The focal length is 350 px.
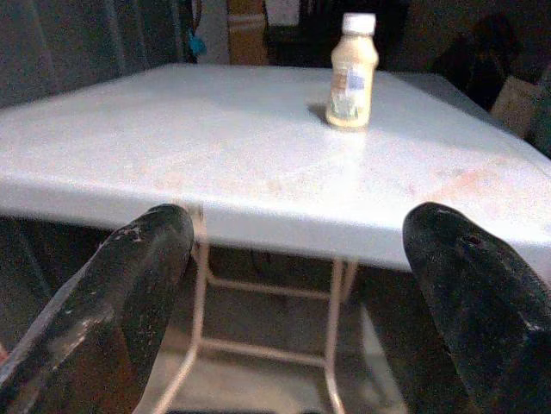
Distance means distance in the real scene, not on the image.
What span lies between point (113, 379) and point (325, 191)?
0.263 meters

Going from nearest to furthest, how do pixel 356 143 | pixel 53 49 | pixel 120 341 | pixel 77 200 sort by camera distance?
pixel 120 341 → pixel 77 200 → pixel 356 143 → pixel 53 49

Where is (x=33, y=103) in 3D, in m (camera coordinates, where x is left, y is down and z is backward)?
(0.372, -0.155, -0.533)

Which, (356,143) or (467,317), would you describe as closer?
(467,317)

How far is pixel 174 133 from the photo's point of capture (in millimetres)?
430

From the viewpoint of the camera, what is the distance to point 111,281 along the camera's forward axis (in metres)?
0.064

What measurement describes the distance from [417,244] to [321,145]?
1.041 feet

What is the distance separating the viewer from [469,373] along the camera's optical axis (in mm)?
71

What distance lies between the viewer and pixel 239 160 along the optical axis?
360mm

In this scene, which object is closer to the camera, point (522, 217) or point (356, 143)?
point (522, 217)

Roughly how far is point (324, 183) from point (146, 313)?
0.872 ft

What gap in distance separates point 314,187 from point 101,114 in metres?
0.359

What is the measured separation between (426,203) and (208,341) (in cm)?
93.6

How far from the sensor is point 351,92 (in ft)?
1.457

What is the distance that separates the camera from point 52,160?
0.355 m

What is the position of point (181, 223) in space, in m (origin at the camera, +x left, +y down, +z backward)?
(0.026, 0.005, -0.096)

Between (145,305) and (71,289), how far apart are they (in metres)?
0.013

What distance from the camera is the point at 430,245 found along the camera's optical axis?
8.8cm

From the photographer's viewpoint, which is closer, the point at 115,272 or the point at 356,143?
the point at 115,272

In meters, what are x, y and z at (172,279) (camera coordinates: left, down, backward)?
(0.026, 0.018, -0.086)

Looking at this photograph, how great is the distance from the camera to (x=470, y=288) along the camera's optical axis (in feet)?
0.233

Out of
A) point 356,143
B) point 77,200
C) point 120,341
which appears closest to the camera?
point 120,341

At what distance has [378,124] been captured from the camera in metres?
0.477
